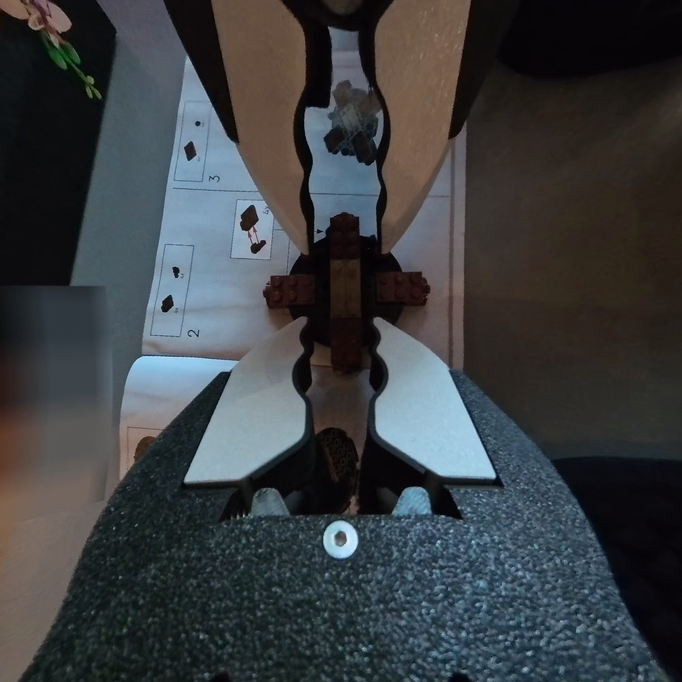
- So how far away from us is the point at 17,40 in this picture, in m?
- That's 0.134 meters.
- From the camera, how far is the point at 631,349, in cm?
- That's 15.0 centimeters.
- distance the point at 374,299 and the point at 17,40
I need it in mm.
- They're about 208 millimeters apart.
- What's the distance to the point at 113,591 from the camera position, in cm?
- About 4.7 centimeters.
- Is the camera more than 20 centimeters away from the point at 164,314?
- No
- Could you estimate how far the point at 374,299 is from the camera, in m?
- 0.151 meters.
